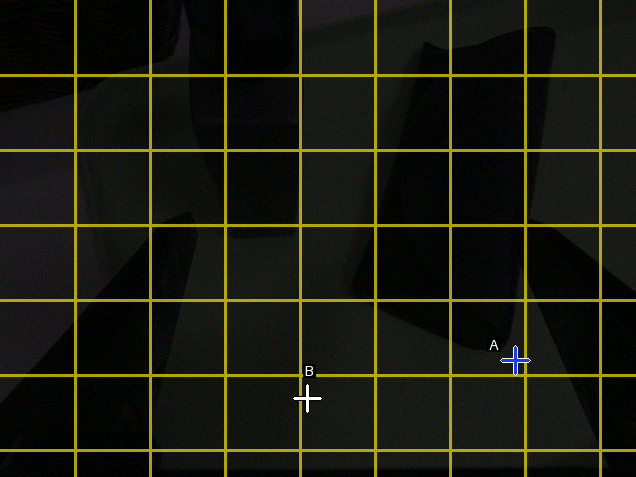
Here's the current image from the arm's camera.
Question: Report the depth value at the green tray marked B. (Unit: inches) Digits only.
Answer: 7.7

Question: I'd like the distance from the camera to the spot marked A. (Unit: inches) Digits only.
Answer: 8.2

